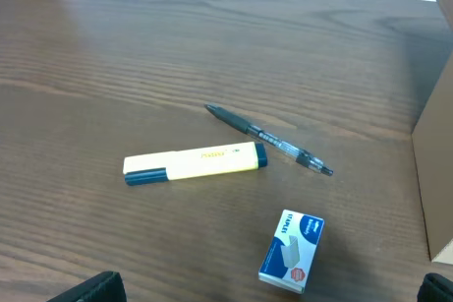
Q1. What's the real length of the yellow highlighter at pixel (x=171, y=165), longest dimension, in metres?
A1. ~0.116 metres.

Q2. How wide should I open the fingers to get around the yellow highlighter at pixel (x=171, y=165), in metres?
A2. ~0.023 metres.

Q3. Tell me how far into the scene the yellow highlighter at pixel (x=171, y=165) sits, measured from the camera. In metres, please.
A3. ~0.259 metres.

